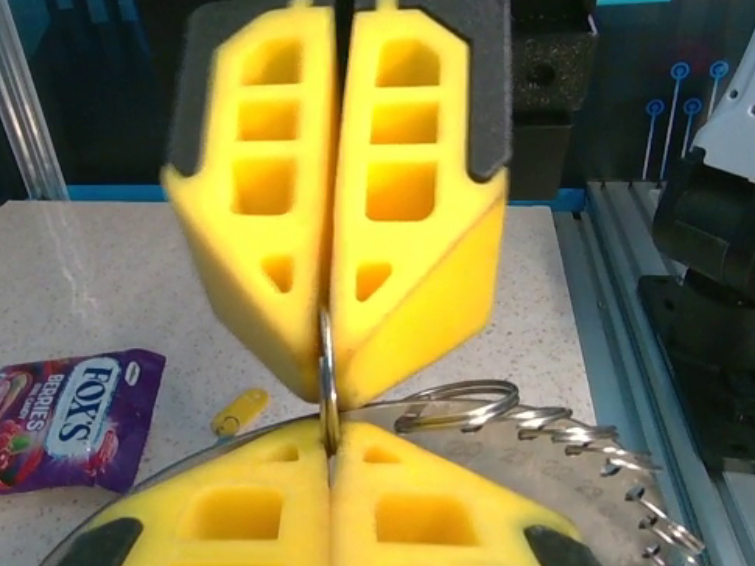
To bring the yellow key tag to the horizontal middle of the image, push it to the right.
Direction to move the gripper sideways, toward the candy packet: left.
